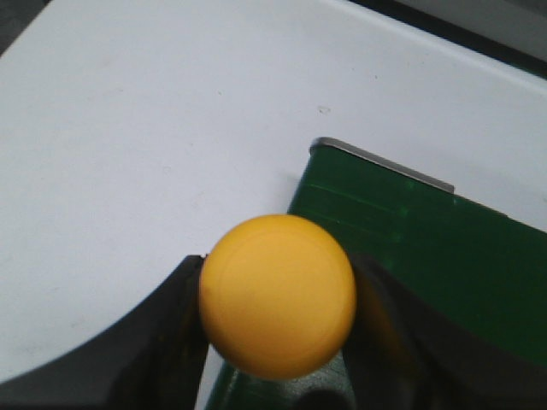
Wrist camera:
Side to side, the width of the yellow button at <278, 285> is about 1.5 in.
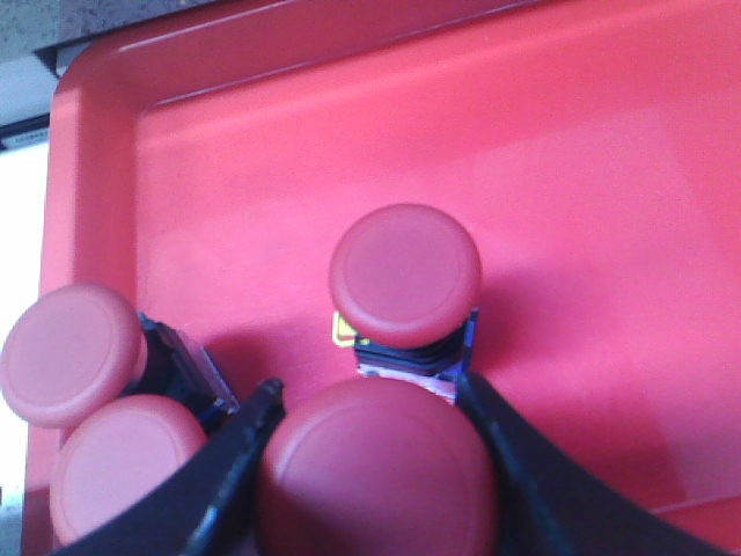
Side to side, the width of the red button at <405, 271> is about 1.5 in.
